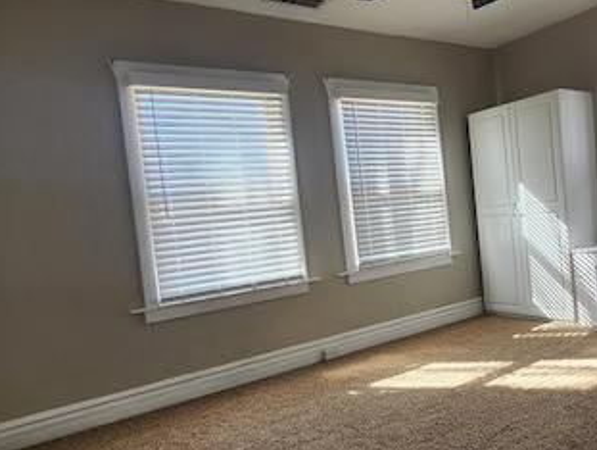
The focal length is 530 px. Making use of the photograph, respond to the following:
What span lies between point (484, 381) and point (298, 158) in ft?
6.92

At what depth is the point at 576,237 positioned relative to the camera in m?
4.12

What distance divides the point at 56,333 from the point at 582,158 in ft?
13.3

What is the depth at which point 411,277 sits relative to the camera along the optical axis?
4633 mm

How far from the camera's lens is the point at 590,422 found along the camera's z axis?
237cm

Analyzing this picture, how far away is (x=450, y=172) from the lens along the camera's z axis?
16.1ft

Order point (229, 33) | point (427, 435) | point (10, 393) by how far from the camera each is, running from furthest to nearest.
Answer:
point (229, 33) > point (10, 393) > point (427, 435)

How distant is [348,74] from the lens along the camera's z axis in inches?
174

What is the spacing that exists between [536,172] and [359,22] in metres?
1.94

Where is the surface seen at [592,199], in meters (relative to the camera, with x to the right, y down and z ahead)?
(2.54, -0.23, 4.24)

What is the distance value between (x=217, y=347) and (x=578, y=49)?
3823 mm

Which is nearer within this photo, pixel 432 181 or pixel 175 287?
pixel 175 287

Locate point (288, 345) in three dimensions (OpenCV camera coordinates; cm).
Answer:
(-4, 90, 406)

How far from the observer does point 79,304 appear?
343 cm

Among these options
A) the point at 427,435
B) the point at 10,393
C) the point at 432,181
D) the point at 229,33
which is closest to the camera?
the point at 427,435

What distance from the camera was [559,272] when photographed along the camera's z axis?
4.23m

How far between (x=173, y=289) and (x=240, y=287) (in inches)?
17.9

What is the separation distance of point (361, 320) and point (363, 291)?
238mm

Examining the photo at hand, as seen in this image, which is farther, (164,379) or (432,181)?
(432,181)

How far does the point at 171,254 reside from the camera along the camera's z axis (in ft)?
12.1

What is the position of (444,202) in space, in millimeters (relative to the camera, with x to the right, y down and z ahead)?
(1389, -205, 4847)

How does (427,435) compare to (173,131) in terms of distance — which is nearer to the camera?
(427,435)

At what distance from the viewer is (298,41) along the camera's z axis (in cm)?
422
